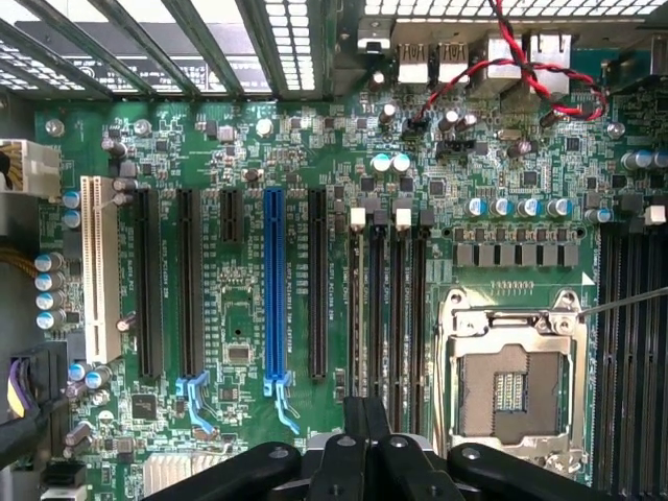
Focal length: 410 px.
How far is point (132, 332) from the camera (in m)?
0.203
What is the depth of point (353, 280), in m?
0.201
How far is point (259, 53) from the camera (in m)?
0.148
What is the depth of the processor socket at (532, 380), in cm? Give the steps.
True size ≈ 7.2 cm
Endpoints: (444, 379), (584, 382)
Size in the image = √((584 − 444)² + (382 − 379)²) = 140 px
Depth = focal length × true size / size in the image = 410 × 7.2 / 140 = 21.1 cm
